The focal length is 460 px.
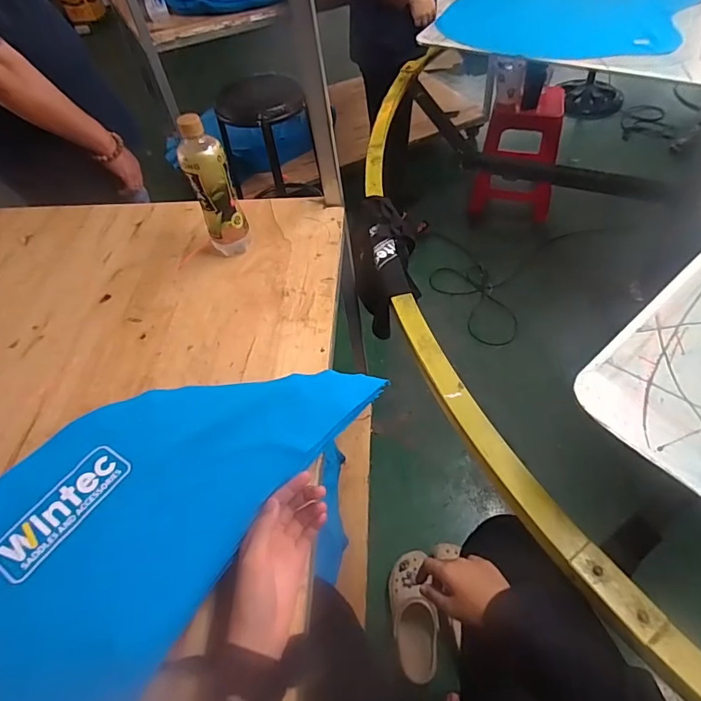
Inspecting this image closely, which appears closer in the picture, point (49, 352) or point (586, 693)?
point (586, 693)

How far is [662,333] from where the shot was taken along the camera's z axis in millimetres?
578

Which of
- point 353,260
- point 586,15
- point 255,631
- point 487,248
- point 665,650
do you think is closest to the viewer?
point 255,631

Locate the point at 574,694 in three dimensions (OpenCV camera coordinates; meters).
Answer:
(0.208, 0.317, 0.438)

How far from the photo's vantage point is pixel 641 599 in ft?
1.736

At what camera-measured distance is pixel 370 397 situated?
0.539 m

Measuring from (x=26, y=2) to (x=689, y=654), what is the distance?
138.7 cm

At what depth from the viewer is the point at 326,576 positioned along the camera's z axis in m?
0.928

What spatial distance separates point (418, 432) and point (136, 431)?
108.2 centimetres

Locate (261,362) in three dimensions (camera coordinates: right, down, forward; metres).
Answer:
(-0.121, 0.014, 0.644)

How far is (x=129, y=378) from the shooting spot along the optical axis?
642mm

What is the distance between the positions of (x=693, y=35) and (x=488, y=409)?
1176mm

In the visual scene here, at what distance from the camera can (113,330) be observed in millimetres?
702

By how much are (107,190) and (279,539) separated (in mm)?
1158

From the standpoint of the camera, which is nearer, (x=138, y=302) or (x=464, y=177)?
(x=138, y=302)

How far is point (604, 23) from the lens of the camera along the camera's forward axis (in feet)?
4.456

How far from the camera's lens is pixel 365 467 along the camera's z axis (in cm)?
127.0

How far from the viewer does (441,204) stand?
2.174 meters

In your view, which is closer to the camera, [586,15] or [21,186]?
[21,186]

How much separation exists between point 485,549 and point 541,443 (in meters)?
1.018

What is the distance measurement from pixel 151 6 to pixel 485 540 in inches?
68.28

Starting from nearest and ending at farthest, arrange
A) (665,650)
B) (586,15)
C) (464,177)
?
1. (665,650)
2. (586,15)
3. (464,177)

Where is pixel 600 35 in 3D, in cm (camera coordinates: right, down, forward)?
(79.4, -100.0, 138.1)
